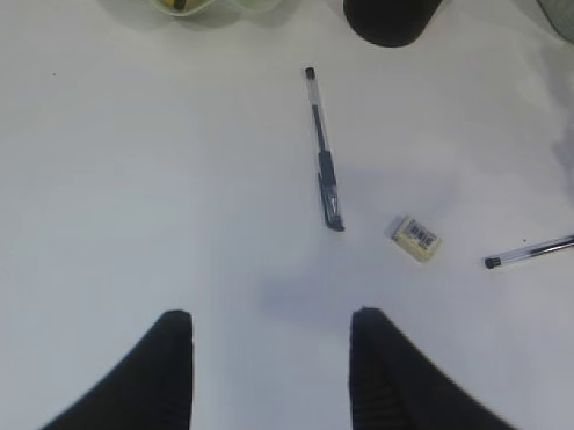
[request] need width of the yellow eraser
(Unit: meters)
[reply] 0.032 meters
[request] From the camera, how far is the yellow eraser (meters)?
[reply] 0.437 meters
